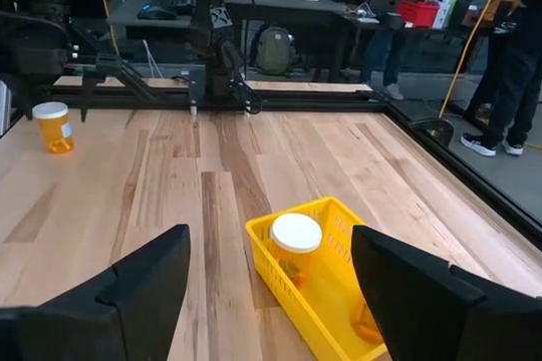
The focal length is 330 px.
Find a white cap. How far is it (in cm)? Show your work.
Location: (295, 231)
Opposite edges: (271, 233), (321, 233)
Span in the image = 321 - 271 = 50 px
Real span ≈ 4.5 cm
Depth = focal length * real span / span in the image = 330 * 4.5 / 50 = 29.7 cm
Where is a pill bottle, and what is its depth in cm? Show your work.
Location: (50, 111)
Opposite edges: (48, 103), (57, 153)
Span in the image = sqrt((57 - 48)^2 + (153 - 103)^2) = 51 px
Real span ≈ 7.5 cm
Depth = focal length * real span / span in the image = 330 * 7.5 / 51 = 48.5 cm
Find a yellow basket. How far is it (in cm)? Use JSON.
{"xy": [313, 320], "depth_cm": 24.1}
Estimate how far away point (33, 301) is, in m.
0.291
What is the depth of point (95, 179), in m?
0.446
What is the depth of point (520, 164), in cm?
226.7
